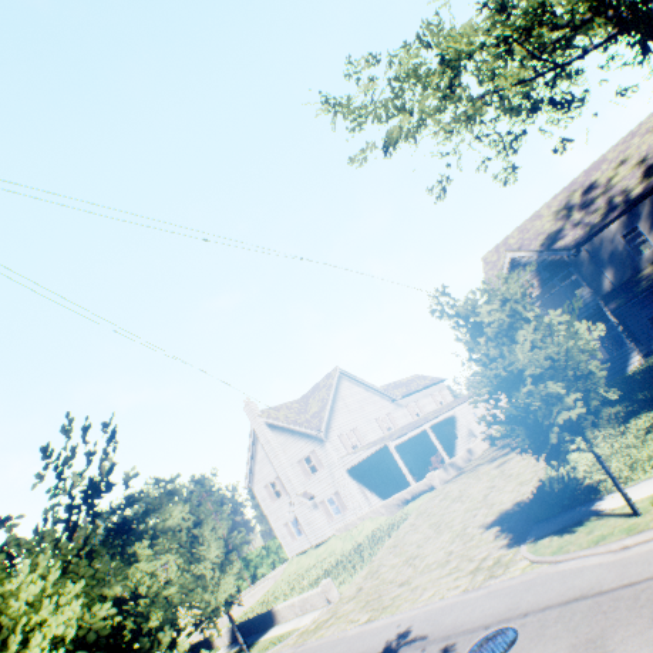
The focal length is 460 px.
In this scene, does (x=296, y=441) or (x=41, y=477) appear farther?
(x=296, y=441)

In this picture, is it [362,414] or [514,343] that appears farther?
[362,414]

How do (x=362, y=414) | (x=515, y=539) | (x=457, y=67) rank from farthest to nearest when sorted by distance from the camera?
(x=362, y=414) → (x=457, y=67) → (x=515, y=539)

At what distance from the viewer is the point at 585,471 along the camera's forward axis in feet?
45.3

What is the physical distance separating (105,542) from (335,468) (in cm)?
3121

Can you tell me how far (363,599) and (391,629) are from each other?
5016 mm

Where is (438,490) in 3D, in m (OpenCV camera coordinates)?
(6.59, 9.65, 25.22)

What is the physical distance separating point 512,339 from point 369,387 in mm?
30199

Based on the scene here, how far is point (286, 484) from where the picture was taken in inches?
1370

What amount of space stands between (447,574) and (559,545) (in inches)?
167

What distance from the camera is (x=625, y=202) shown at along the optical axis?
22736 mm

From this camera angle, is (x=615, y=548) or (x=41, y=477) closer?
(x=41, y=477)

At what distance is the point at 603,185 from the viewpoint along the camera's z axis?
25359 millimetres

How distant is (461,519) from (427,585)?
5.11 metres

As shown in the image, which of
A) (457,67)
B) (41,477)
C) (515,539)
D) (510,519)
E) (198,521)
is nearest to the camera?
(41,477)

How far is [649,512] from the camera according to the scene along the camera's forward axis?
858cm

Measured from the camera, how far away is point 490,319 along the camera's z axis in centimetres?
962

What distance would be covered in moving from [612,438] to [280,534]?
1157 inches

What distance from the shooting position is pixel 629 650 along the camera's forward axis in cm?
531

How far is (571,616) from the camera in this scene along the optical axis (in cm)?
687

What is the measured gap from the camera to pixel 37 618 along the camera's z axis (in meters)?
2.00

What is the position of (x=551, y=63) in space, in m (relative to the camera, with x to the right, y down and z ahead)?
(7.72, -8.84, 15.93)

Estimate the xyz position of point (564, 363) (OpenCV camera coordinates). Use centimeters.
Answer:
(520, 84, 947)
